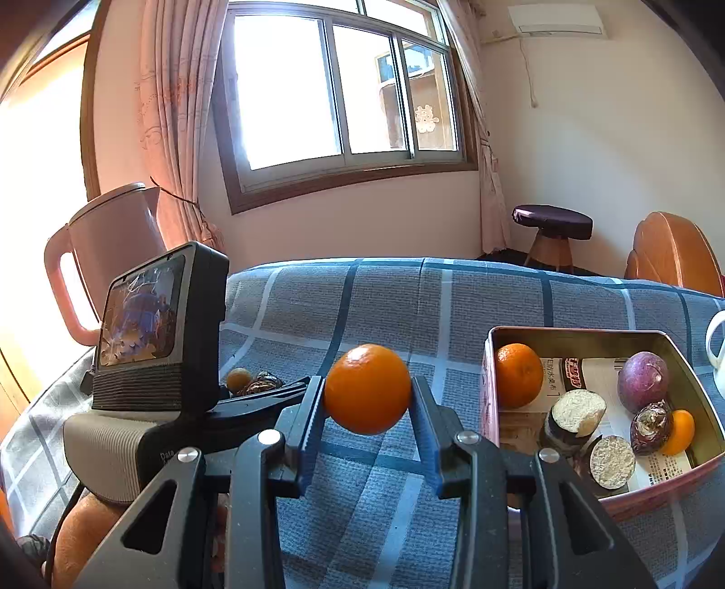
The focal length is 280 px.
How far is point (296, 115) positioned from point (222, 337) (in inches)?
47.05

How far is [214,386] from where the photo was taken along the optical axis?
0.10 m

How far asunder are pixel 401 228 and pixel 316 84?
0.94m

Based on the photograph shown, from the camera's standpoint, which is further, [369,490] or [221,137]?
[221,137]

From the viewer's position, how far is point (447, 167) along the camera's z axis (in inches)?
65.05

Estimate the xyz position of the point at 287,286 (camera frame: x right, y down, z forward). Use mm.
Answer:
(-93, -31, 322)

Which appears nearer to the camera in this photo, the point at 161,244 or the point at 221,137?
the point at 161,244

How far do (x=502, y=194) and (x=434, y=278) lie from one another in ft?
7.06

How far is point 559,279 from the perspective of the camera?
0.769ft

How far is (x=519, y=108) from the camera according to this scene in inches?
61.06

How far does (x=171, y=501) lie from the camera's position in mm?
48

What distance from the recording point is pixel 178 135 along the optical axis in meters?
0.61

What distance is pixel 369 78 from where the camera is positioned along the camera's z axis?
46.23 inches

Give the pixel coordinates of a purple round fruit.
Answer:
(642, 382)

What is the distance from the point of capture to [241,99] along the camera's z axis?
32.63 inches

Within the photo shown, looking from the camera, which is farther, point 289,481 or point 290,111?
point 290,111

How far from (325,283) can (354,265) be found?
38 mm

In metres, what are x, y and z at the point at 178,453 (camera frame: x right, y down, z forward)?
(-0.057, 0.043, 0.063)
